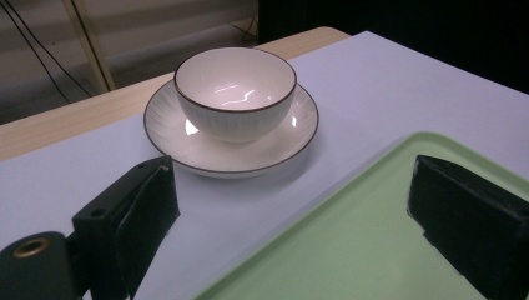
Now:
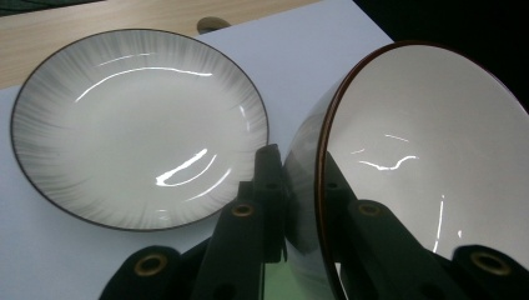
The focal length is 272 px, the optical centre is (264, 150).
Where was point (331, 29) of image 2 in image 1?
[359, 53]
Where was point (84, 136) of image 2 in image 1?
[183, 133]
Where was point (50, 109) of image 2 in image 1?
[163, 116]
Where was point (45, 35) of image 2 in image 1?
[153, 90]
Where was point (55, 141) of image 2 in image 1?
[166, 134]
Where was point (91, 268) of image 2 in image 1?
[194, 212]
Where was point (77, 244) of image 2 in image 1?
[184, 197]
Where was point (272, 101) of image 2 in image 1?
[318, 103]
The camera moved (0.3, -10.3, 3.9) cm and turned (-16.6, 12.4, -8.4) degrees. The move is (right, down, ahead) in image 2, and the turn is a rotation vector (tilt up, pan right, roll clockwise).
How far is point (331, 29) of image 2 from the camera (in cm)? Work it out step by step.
Same point in image 1: (359, 53)
Lens distortion: small
Corrected for the turn = (359, 53) rotated by (16.6, -12.4, 8.4) degrees = (326, -26)
Disparity in y = -26 - 29 = -55 px
Pixels from centre = -26 - 150 = -176 px
Depth = (focal length * move down - pixels from centre * move ahead) / disparity = (272 * (-10.3) - (-176) * 3.9) / (-55) = (-2801.6 - (-686.4)) / (-55) = -2115.2 / (-55) = 38.5 cm
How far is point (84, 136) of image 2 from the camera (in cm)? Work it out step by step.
Same point in image 1: (183, 133)
Lens distortion: small
Corrected for the turn = (183, 133) rotated by (16.6, -12.4, 8.4) degrees = (115, 25)
Disparity in y = 25 - 136 = -111 px
Pixels from centre = 25 - 150 = -125 px
Depth = (focal length * move down - pixels from centre * move ahead) / disparity = (272 * (-10.3) - (-125) * 3.9) / (-111) = (-2801.6 - (-487.5)) / (-111) = -2314.1 / (-111) = 20.8 cm
